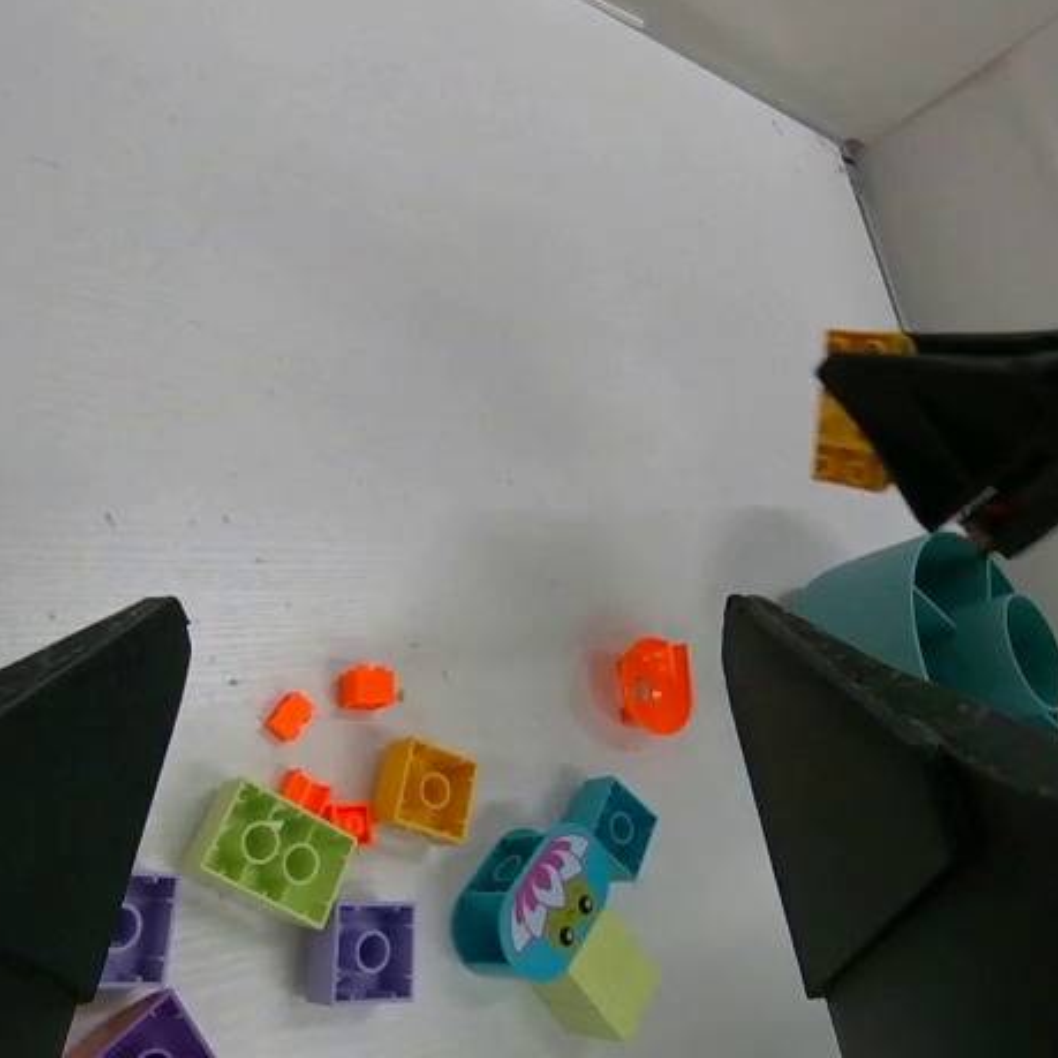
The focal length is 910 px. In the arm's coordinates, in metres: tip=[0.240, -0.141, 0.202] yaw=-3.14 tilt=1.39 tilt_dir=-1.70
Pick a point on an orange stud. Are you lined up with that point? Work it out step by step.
Orange stud: pixel (653, 671)
Where the gripper would land if it went straight down: (115, 787)
Error right in the image: about 0.236 m
Error up in the image: about 0.075 m
Image right, in the arm's axes = (cos(yaw), sin(yaw)) = (cos(-3.14), sin(-3.14)) = (-1.000, -0.002)
Image up, in the arm's axes = (-sin(yaw), cos(yaw)) = (0.002, -1.000)
Move = error right * image right + error up * image up = 0.236 * (-1.000, -0.002) + 0.075 * (0.002, -1.000) = (-0.236, -0.075) m
Goal = tip + move = (0.240, -0.141) + (-0.236, -0.075) = (0.004, -0.216) m
Distance to move = sqrt((-0.236)^2 + (-0.075)^2) = 0.248 m
Lined up (within 0.02 m)? 0.248 >= 0.02, so no
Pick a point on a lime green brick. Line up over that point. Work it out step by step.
Lime green brick: pixel (263, 849)
Where the gripper would land if it went straight down: (115, 787)
Error right in the image: about 0.047 m
Error up in the image: about -0.017 m
Image right, in the arm's axes = (cos(yaw), sin(yaw)) = (cos(-3.14), sin(-3.14)) = (-1.000, -0.002)
Image up, in the arm's axes = (-sin(yaw), cos(yaw)) = (0.002, -1.000)
Move = error right * image right + error up * image up = 0.047 * (-1.000, -0.002) + (-0.017) * (0.002, -1.000) = (-0.047, 0.017) m
Goal = tip + move = (0.240, -0.141) + (-0.047, 0.017) = (0.193, -0.124) m
Distance to move = sqrt((-0.047)^2 + 0.017^2) = 0.050 m
Lined up before moving (within 0.02 m)? 0.050 >= 0.02, so no
